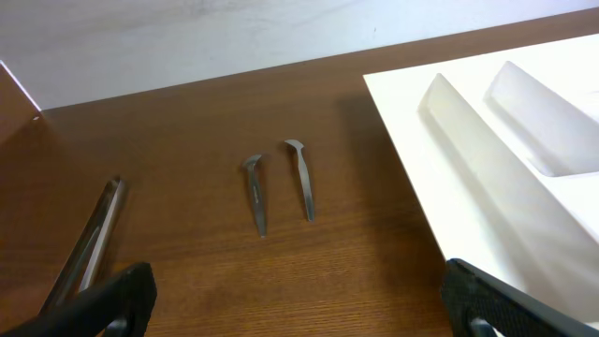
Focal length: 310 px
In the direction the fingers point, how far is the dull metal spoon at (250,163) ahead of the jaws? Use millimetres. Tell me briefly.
269 mm along the approach axis.

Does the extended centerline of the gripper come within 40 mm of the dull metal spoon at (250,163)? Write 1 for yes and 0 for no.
0

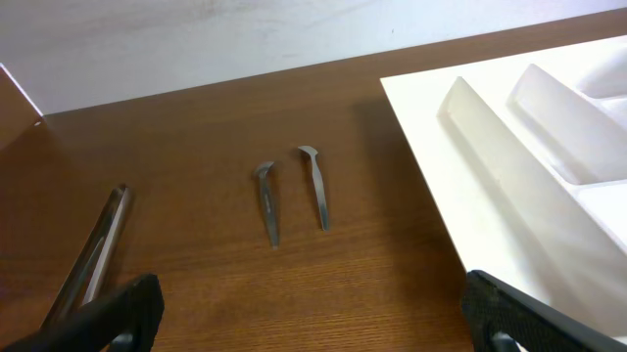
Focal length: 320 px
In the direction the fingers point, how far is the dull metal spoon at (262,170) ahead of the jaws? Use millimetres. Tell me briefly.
268 mm along the approach axis.

